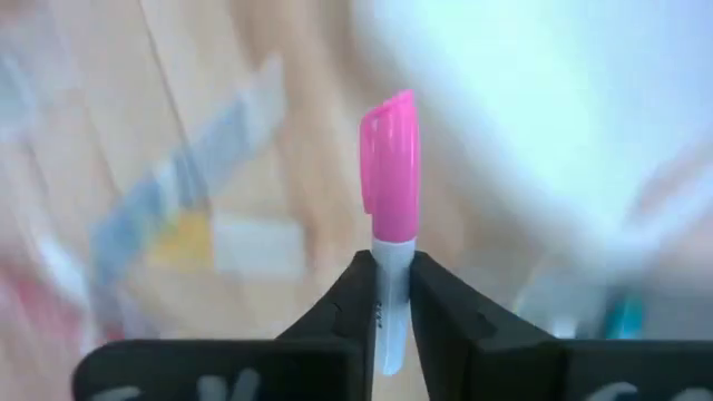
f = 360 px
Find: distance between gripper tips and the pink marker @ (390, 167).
1.3 in

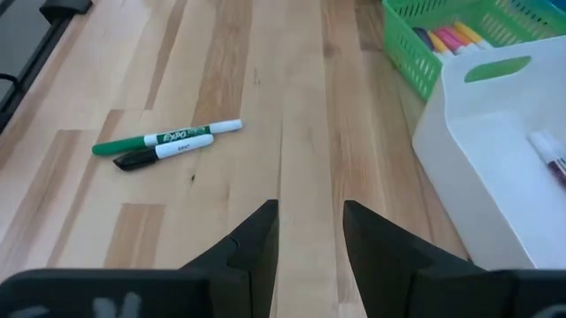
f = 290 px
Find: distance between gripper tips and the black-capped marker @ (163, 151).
7.4 in

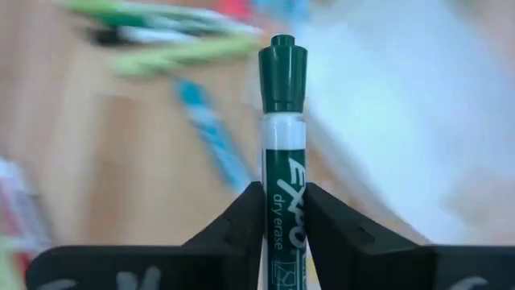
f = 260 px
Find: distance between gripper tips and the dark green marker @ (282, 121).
1.3 in

